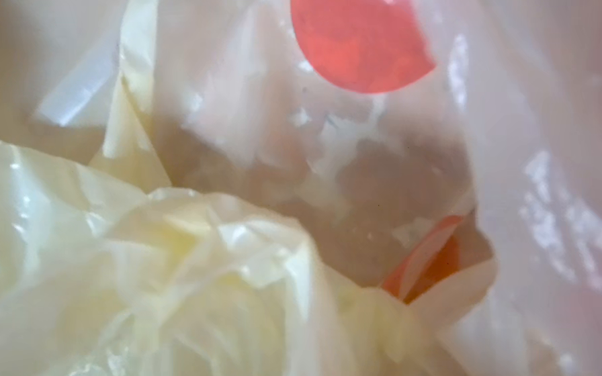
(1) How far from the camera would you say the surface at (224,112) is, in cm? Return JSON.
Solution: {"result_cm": 12.3}
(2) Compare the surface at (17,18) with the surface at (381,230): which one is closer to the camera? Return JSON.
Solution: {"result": "surface at (381,230)"}
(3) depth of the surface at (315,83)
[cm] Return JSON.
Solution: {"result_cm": 11.6}
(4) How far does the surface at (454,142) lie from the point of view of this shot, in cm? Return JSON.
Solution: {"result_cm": 10.9}
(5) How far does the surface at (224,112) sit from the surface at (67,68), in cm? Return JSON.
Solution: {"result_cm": 5.1}
